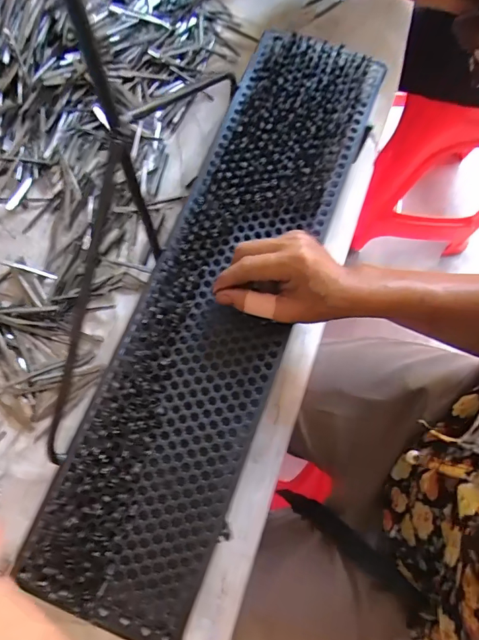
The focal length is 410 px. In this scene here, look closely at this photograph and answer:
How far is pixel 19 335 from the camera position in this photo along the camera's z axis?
1.349 ft

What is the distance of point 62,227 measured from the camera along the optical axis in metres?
0.460

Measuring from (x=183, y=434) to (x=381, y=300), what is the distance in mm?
207

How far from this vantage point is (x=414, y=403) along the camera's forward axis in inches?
17.62

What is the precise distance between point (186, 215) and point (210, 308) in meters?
0.097

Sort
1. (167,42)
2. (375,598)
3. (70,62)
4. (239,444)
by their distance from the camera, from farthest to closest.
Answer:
(167,42), (70,62), (375,598), (239,444)

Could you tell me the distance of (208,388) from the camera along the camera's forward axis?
35.0 cm

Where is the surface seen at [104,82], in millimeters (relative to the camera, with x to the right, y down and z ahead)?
(-71, -123, 209)

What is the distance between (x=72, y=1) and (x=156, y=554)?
0.350m

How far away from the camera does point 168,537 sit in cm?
31.6

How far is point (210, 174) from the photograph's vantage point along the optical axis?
1.348 ft

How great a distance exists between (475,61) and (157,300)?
633mm

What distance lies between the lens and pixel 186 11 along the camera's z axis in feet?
1.808

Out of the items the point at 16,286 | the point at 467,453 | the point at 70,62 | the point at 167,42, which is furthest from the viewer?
the point at 167,42

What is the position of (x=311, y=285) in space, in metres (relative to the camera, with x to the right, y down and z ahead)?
(0.057, -0.027, 0.334)

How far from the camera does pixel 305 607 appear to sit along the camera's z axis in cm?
40.5

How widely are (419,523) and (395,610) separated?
8.7 centimetres

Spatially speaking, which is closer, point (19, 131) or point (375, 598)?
point (375, 598)

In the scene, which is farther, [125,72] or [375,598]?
[125,72]

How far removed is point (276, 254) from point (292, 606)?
34.7 centimetres

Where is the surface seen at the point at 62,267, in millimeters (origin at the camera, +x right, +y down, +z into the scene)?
(-199, -58, 442)

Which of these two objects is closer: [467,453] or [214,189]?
[467,453]

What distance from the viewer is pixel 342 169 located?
42.8cm
